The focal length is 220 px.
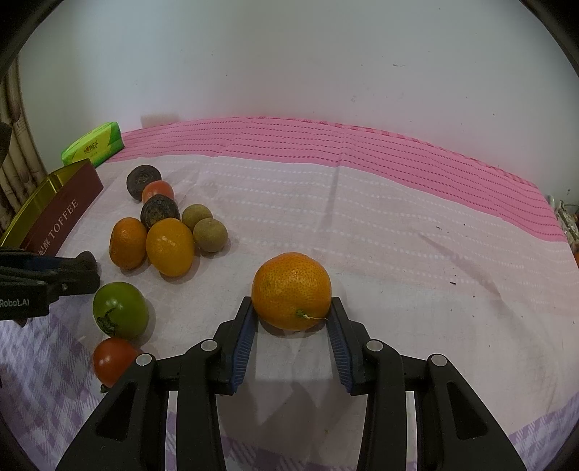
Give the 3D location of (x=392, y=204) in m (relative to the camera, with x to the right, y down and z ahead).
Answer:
(0.095, -0.037, 0.190)

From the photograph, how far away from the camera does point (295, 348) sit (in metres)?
0.113

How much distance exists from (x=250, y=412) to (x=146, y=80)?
0.555 metres

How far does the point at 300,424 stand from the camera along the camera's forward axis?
3.36 inches

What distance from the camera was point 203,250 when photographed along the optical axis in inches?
6.19

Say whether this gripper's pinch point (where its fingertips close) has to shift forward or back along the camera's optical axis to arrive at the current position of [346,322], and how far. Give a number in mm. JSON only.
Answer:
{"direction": "back", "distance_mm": 37}

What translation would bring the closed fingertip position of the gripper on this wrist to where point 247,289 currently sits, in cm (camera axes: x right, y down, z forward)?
(-2.8, -0.9, 0.8)

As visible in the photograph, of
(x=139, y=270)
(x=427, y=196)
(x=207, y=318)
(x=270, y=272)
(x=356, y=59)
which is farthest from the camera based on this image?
(x=356, y=59)

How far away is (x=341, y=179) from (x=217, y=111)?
0.294 meters

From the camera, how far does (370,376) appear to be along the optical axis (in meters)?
0.064

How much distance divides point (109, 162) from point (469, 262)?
53.2 cm

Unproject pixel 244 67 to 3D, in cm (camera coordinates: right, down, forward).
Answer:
(-7.6, -29.4, 27.9)

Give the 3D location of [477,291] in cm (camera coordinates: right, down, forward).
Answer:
(14.8, 3.7, 12.8)

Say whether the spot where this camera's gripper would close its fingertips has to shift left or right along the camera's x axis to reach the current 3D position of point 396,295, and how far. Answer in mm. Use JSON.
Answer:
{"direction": "right", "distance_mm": 68}

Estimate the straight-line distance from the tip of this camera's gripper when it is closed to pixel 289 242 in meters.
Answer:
0.050

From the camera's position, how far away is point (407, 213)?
183mm

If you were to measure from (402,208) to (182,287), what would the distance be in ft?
0.640

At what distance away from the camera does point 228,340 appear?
8.0 centimetres

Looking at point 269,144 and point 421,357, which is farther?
point 269,144

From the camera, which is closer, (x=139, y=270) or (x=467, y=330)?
(x=467, y=330)

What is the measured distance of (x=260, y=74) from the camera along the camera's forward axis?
285 millimetres

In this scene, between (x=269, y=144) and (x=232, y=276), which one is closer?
(x=232, y=276)

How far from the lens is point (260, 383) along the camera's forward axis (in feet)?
0.329

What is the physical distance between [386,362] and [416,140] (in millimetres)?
352

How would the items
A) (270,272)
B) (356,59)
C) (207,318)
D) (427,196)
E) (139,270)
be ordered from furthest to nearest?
(356,59) → (427,196) → (139,270) → (207,318) → (270,272)

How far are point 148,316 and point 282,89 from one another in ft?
1.179

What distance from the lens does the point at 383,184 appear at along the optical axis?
21.1 centimetres
